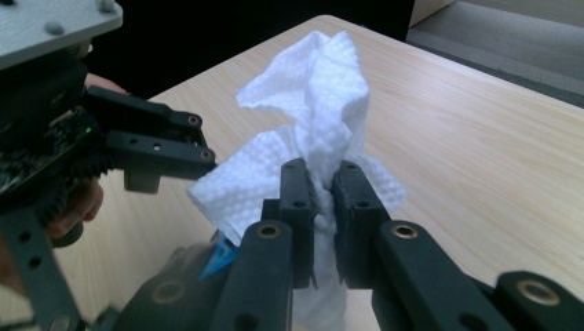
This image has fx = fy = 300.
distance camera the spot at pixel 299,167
approx. 9.5 centimeters
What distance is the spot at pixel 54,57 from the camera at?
approx. 11.1 centimeters
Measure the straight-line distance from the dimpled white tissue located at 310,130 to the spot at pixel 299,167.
approx. 1.3 centimeters
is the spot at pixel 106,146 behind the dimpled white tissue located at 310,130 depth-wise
yep
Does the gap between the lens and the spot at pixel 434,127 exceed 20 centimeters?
yep
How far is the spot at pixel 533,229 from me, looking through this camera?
approx. 25.1 centimeters
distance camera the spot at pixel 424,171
approx. 30.7 centimeters
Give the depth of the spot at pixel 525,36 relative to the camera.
approx. 154.6 centimeters
